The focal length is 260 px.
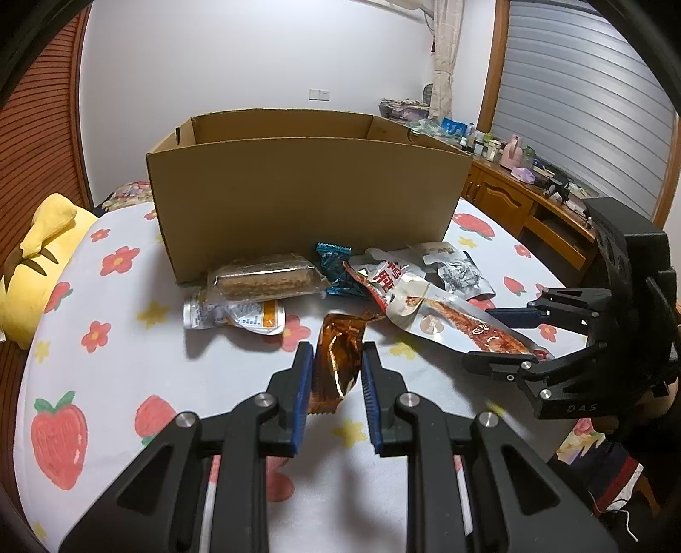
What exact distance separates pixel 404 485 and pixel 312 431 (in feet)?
0.216

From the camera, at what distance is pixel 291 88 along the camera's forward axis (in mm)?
1581

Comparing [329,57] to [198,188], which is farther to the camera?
[329,57]

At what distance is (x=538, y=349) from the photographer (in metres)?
0.173

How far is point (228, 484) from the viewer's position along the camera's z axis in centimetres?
4.4

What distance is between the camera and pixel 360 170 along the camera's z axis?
20.2cm

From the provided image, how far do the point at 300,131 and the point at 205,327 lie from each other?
0.338 metres

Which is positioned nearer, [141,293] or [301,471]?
[301,471]

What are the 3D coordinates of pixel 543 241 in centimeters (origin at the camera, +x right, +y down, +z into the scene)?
(103.2, -20.5, 100.3)

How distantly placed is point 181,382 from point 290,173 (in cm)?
16.9

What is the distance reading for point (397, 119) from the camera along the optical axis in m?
1.832

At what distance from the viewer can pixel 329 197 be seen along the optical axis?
21.0cm

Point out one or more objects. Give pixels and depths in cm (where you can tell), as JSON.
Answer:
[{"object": "cardboard box", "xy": [307, 200], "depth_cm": 20.4}, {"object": "desk", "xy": [107, 383]}, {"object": "small orange packet", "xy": [339, 362], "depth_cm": 11.0}]

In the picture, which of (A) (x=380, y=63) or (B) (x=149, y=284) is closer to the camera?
(B) (x=149, y=284)

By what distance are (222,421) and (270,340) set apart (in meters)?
0.113

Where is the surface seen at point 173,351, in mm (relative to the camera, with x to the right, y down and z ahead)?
(-122, 51, 160)

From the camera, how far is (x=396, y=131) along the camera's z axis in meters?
0.342

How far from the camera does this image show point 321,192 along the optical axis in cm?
20.4
